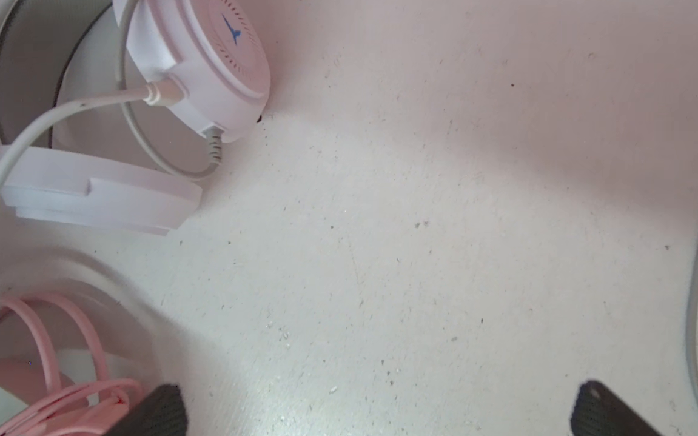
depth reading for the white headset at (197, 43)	203 mm
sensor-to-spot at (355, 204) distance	257 mm
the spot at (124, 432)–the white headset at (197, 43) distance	173 mm
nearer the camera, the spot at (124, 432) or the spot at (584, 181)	the spot at (124, 432)
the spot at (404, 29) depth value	256 mm
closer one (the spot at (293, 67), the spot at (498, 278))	the spot at (498, 278)
